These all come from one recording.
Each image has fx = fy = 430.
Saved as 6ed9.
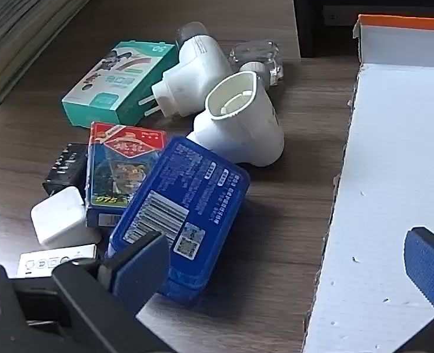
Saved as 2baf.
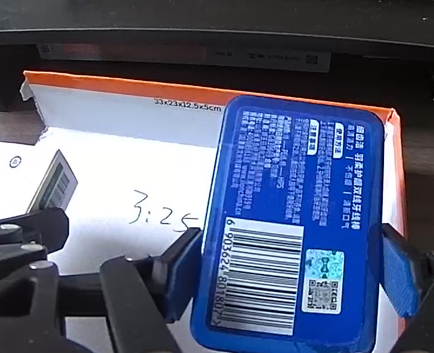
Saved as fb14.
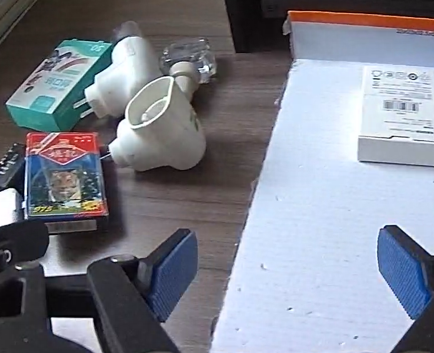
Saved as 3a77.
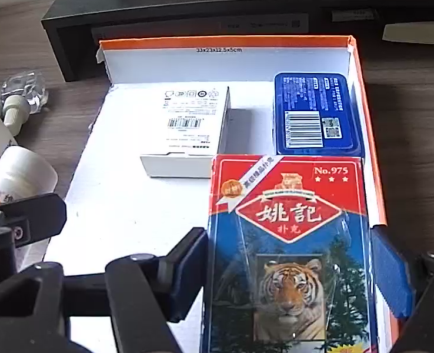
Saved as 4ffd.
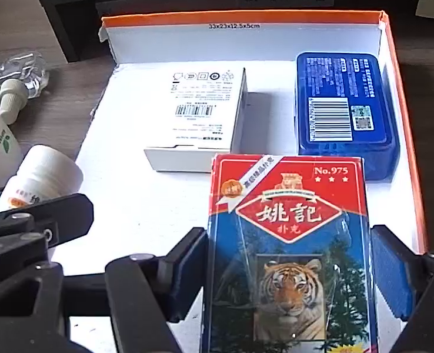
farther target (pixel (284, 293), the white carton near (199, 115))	the white carton near (199, 115)
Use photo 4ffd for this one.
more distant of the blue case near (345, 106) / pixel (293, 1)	pixel (293, 1)
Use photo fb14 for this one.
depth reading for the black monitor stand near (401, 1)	32 centimetres
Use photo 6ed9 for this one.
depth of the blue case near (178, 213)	25 centimetres
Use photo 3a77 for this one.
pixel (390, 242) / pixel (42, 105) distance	39 centimetres
